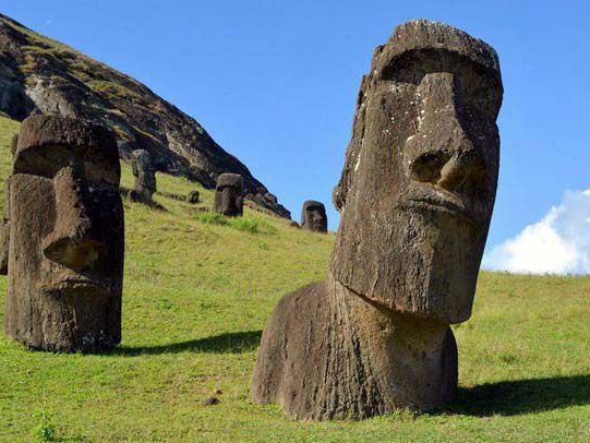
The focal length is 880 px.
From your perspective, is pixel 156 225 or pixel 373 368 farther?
pixel 156 225

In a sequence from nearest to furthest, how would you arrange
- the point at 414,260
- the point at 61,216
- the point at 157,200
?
the point at 414,260 → the point at 61,216 → the point at 157,200

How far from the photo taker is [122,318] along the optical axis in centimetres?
1513

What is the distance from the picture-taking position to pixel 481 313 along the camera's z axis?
50.8ft

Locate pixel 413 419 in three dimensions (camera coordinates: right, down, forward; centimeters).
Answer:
(107, 179, 794)

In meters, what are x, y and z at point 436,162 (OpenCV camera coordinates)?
(1.24, -0.52, 7.71)

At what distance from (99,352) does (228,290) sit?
7177 mm

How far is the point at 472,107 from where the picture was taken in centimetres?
821

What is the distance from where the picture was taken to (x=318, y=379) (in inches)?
325

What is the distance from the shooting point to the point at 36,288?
39.7ft

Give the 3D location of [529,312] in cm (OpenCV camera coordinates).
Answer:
(395, 153, 1481)

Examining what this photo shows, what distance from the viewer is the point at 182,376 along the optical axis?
10.9 meters

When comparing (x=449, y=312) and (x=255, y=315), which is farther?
(x=255, y=315)

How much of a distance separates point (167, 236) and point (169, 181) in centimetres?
2301

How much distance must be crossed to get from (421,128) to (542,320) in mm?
7047

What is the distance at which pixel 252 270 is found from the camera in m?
21.9

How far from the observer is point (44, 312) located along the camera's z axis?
12132mm

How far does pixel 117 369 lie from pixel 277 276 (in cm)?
1002

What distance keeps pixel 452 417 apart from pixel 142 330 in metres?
7.51

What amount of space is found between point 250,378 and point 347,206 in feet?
10.7

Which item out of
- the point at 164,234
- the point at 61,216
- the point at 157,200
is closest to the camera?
the point at 61,216

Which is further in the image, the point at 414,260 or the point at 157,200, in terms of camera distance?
the point at 157,200

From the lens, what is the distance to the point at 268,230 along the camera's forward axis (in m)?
31.7
